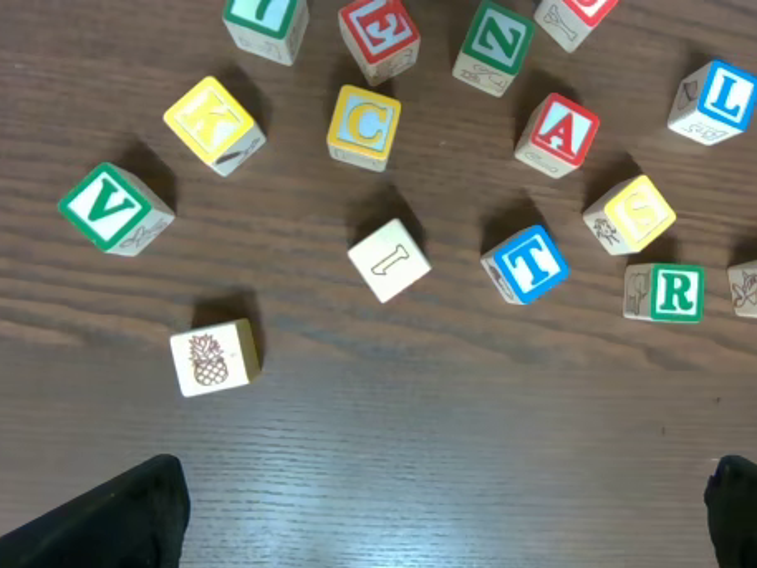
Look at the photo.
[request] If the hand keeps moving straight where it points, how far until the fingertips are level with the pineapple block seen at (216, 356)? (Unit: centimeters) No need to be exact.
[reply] ~14 cm
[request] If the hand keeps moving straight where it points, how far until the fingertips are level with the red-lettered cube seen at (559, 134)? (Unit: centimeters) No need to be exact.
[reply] ~21 cm
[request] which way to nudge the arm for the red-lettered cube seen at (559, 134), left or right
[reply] Right
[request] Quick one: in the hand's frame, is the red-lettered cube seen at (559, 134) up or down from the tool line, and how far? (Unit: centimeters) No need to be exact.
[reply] 3 cm up
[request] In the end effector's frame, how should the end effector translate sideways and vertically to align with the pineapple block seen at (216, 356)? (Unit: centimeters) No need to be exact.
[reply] 10 cm to the left, 6 cm down
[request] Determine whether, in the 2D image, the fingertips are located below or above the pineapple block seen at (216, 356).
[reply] Below
